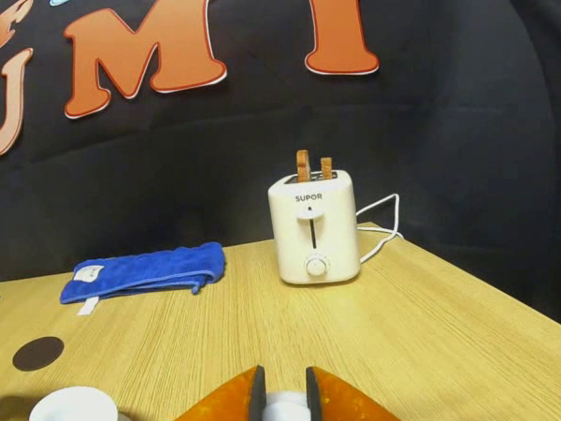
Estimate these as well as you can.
1. Could you tell me the width of the white toaster seen at (x=313, y=210)?
118 millimeters
2. Is it the white toaster seen at (x=313, y=210) or the blue cloth seen at (x=189, y=267) that's farther from the camera?
the blue cloth
3. What's the length of the vector from the blue cloth seen at (x=189, y=267) to the white toaster seen at (x=313, y=210)?
272 millimeters
